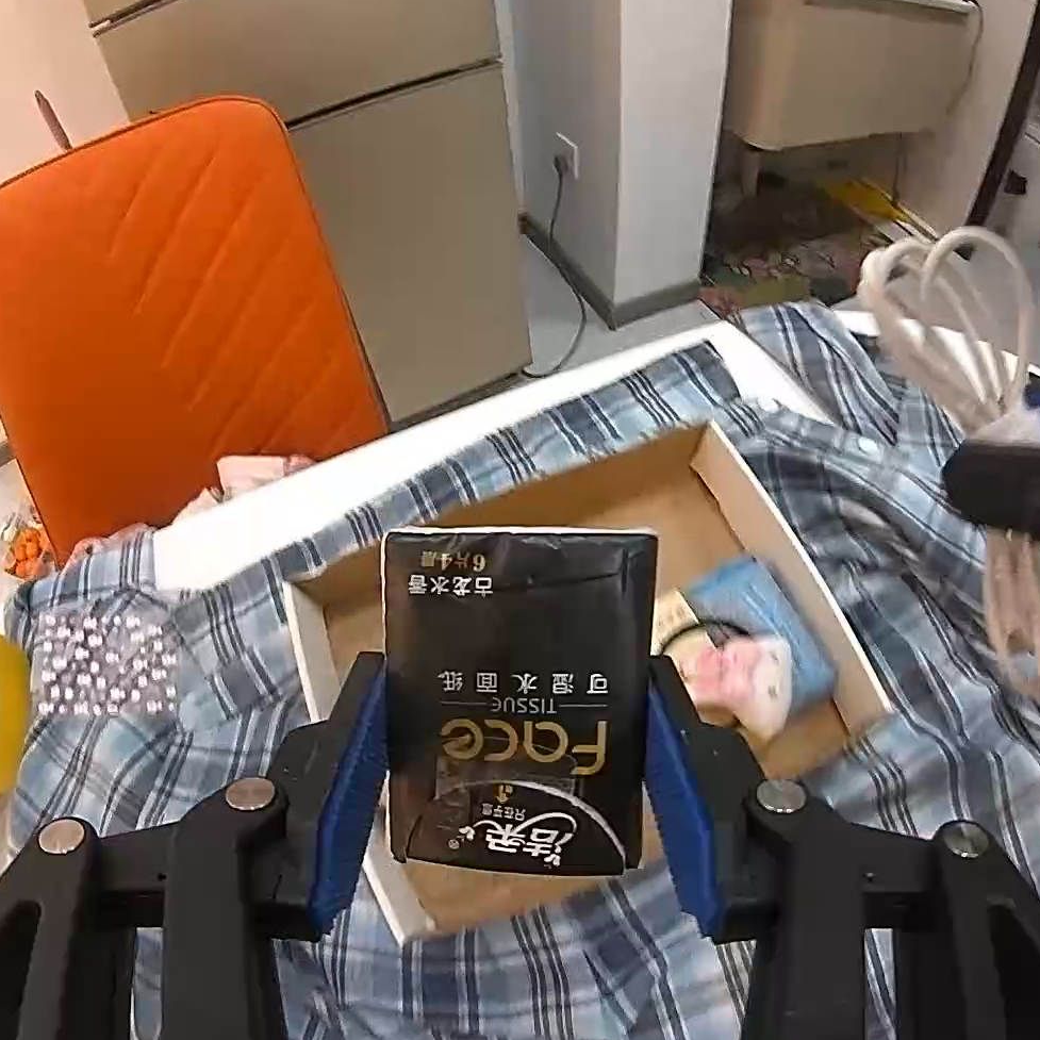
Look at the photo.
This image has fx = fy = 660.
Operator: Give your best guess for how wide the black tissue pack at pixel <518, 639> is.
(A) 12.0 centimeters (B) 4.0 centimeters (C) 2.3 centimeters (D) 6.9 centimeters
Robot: B
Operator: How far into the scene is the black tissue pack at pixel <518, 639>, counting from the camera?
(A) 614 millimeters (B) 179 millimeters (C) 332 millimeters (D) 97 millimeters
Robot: D
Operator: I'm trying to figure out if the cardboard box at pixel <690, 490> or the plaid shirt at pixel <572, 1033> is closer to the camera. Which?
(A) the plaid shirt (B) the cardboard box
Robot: A
